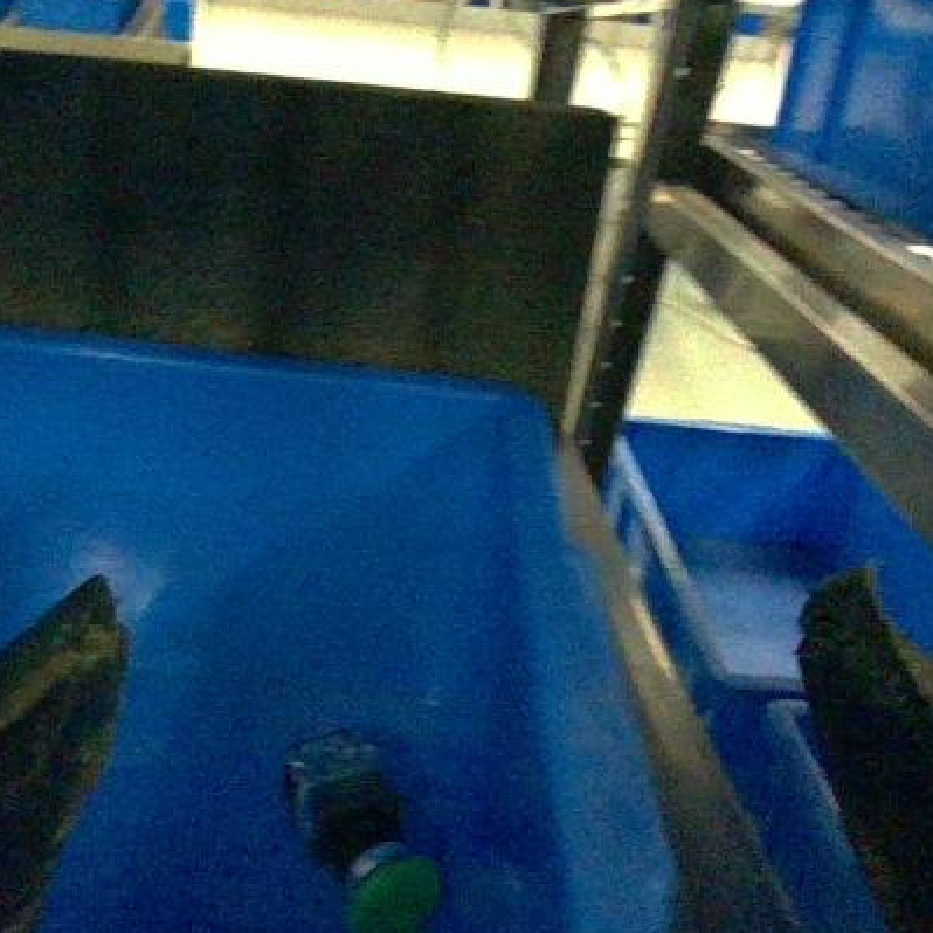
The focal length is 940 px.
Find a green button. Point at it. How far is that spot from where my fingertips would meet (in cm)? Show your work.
Where the fingertips would meet: at (457, 602), depth ≈ 10.1 cm
Green button: at (398, 894), depth ≈ 32.1 cm
Ahead = object depth - fingertip depth = 32.1 - 10.1 = 22.0 cm
Right of the fingertips ≈ 0.0 cm
Down from the fingertips ≈ 15.2 cm
Straight-line distance = √(ahead² + right² + down²) = √(22.0² + 0.0² + 15.2²) = 26.7 cm
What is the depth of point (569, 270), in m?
0.369
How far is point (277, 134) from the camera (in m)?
0.354
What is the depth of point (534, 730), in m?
0.228
